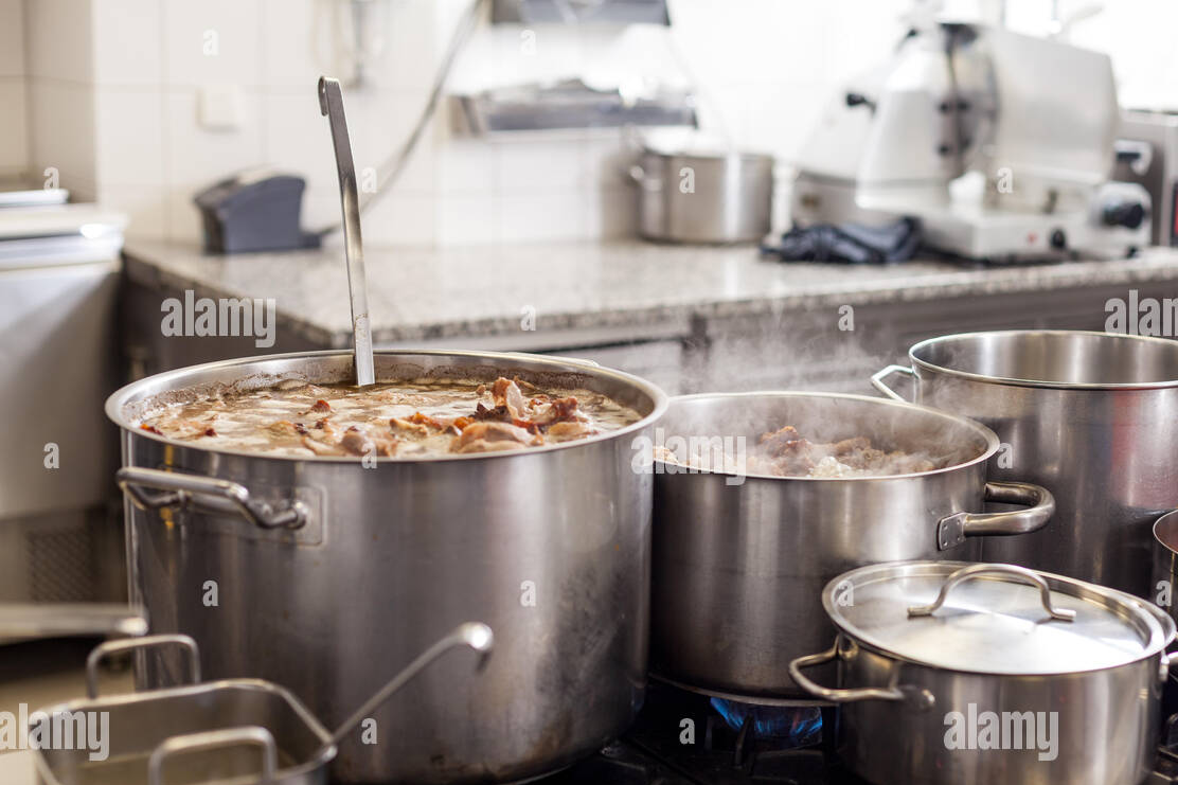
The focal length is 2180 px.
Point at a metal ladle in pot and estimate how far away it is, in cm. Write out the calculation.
Pixel: (352, 229)
Endpoints: (332, 77), (368, 384)
Size in pixels = √((368 − 332)² + (384 − 77)²) = 309 px
Physical size ≈ 24.9 cm
Distance = focal length × physical size ÷ size in pixels = 2180 × 24.9 ÷ 309 = 175.7 cm
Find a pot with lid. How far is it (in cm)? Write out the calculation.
Pixel: (996, 687)
Endpoints: (793, 661), (1157, 707)
Size in pixels = √((1157 − 793)² + (707 − 661)²) = 367 px
Physical size ≈ 26.1 cm
Distance = focal length × physical size ÷ size in pixels = 2180 × 26.1 ÷ 367 = 155.0 cm
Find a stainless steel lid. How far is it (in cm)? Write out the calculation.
Pixel: (991, 618)
Endpoints: (822, 601), (1166, 637)
Size in pixels = √((1166 − 822)² + (637 − 601)²) = 346 px
Physical size ≈ 25.9 cm
Distance = focal length × physical size ÷ size in pixels = 2180 × 25.9 ÷ 346 = 163.2 cm
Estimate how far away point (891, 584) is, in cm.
168.1
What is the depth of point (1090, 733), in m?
1.532
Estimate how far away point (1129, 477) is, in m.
1.907
